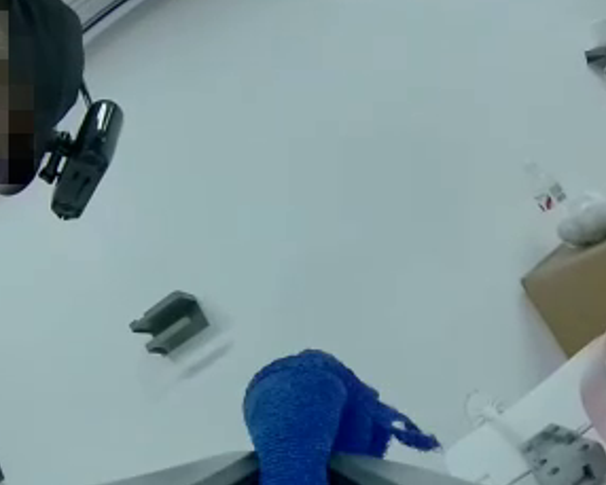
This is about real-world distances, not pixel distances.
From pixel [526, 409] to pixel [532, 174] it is 54.7 cm.
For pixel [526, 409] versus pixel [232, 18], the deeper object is pixel [232, 18].
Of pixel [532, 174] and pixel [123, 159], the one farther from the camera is pixel [123, 159].
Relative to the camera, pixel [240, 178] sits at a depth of 95.0 cm.
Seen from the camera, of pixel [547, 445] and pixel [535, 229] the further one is pixel [535, 229].
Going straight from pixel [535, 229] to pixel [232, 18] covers 135.4 cm.
